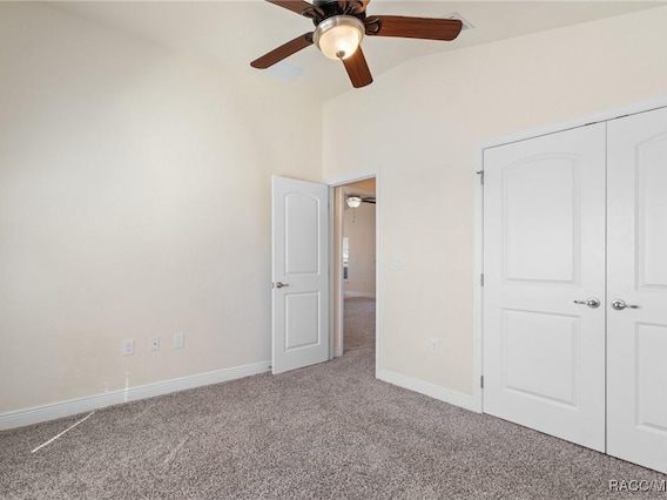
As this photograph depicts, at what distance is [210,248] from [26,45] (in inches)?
77.4

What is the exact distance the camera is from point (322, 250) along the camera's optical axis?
4.09m

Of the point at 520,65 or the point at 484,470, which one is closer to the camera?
the point at 484,470

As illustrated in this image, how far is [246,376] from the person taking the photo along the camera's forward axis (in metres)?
3.57

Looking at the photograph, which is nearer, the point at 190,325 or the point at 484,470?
the point at 484,470

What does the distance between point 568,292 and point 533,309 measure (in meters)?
0.25

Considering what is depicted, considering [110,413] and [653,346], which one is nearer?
[653,346]

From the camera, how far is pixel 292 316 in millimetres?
3809

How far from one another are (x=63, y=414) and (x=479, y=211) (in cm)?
346

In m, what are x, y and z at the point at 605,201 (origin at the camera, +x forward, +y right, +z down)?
(2.25, 1.64, -0.30)

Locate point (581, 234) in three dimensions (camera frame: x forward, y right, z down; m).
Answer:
(2.34, 1.57, -0.10)

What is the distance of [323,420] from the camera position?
8.53 feet

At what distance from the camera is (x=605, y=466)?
82.9 inches

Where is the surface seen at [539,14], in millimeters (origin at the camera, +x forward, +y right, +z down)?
(2319, 1292, -1480)

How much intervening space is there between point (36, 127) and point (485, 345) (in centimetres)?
365

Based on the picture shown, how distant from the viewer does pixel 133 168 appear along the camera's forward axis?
9.62ft

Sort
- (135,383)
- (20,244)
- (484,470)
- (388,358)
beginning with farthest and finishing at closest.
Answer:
(388,358) → (135,383) → (20,244) → (484,470)

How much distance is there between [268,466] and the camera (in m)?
2.02

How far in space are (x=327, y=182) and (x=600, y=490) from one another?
133 inches

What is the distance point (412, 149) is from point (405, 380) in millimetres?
2102

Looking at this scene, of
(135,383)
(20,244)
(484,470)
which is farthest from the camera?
(135,383)

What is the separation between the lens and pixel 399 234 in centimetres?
340

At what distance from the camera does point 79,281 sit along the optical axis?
2665mm
